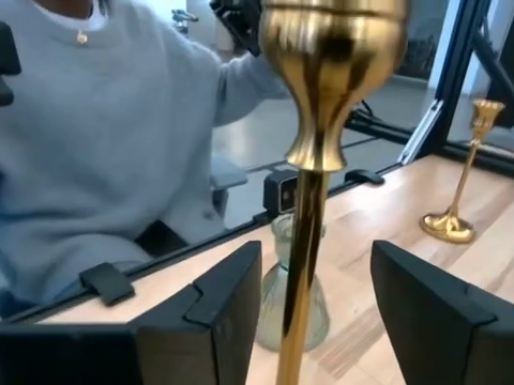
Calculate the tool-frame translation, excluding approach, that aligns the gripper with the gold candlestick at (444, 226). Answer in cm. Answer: right by 19.2, then down by 13.1
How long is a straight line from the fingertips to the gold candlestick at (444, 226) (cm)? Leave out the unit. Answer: 37.3
